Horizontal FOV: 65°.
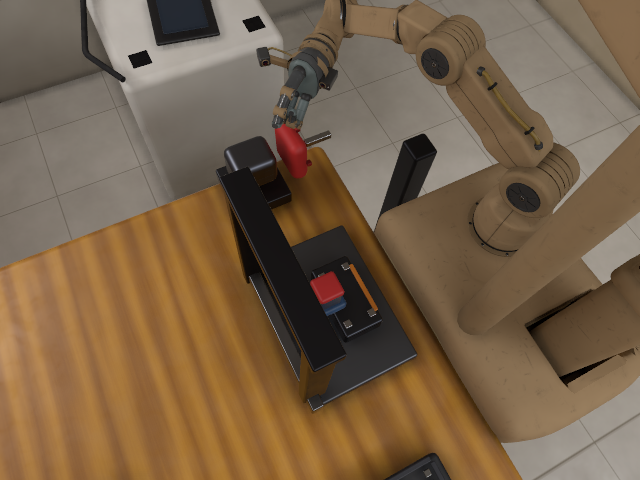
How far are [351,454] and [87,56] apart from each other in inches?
43.95

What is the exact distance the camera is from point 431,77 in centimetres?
71.9

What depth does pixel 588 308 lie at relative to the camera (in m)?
0.670

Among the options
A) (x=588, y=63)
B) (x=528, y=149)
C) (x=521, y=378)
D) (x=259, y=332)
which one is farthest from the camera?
(x=588, y=63)

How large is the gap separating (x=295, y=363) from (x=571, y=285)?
0.475 metres

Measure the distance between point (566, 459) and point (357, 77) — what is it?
1.555 meters

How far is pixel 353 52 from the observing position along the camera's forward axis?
7.038 feet

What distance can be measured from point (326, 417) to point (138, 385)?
11.97 inches

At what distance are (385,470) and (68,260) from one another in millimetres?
640

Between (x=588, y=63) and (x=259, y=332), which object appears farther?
(x=588, y=63)

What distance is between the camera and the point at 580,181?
75.44 inches

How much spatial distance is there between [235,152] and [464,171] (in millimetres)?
1260

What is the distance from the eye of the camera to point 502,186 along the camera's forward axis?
0.753m

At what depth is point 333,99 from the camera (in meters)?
2.029

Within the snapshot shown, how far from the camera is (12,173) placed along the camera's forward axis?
1.809 metres

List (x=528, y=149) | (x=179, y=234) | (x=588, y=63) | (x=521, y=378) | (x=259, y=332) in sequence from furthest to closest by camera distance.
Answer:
(x=588, y=63), (x=179, y=234), (x=259, y=332), (x=521, y=378), (x=528, y=149)

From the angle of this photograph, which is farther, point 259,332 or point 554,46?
point 554,46

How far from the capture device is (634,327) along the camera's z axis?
0.608 meters

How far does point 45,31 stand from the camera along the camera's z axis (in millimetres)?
1787

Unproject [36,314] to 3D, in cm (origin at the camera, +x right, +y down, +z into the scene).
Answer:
(-47.6, 12.5, 84.8)

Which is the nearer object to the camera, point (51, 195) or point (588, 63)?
point (51, 195)

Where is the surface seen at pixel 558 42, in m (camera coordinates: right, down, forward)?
(1.054, -0.873, 2.232)

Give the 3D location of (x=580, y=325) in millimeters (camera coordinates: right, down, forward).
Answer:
(361, 118, 699)
